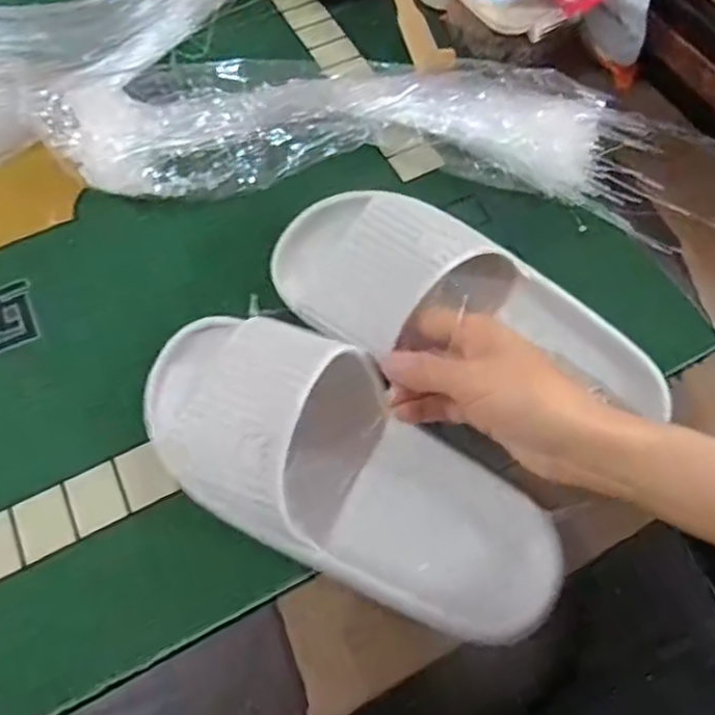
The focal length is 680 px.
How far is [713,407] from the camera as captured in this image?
45.4 centimetres

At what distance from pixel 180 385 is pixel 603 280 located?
0.31 meters

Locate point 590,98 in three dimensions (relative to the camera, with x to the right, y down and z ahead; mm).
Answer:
(179, -199, 494)

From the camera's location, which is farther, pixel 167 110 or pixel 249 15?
pixel 249 15

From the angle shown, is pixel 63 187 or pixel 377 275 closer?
pixel 377 275

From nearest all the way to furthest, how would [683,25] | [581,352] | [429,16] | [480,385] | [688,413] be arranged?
[480,385] < [581,352] < [688,413] < [683,25] < [429,16]

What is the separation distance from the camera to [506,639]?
0.37 m

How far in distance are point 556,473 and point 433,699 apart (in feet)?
0.73

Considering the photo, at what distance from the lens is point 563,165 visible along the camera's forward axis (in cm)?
48.3

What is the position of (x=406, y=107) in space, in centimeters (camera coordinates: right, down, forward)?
(4.1, -19.6, 52.1)

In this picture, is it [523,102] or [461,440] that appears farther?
[523,102]

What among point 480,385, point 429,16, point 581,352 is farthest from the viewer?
point 429,16

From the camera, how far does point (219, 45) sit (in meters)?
0.63

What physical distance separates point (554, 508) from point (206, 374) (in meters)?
0.22

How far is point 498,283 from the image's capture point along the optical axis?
0.42 m

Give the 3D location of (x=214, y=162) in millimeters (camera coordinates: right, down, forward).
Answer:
(-106, -151, 534)

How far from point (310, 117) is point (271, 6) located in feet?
0.65

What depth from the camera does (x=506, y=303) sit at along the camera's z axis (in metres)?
0.42

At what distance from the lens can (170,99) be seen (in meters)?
0.54

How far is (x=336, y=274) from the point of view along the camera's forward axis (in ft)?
1.43

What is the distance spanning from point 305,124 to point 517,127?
166 millimetres

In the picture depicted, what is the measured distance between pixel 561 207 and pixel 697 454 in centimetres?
25.0

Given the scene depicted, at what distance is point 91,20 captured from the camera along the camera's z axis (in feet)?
2.17
